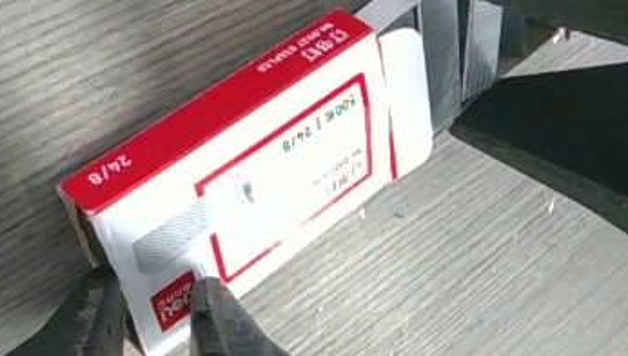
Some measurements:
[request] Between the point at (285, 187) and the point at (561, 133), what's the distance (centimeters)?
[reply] approx 6.6 cm
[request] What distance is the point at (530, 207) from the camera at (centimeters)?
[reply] I'd say 25.9 cm.
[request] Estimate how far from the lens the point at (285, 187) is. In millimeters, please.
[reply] Roughly 153 mm.
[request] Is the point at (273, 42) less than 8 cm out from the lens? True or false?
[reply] false
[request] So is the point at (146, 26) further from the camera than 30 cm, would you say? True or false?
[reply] false
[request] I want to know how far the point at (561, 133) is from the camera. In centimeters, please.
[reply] Depth: 18.3 cm.
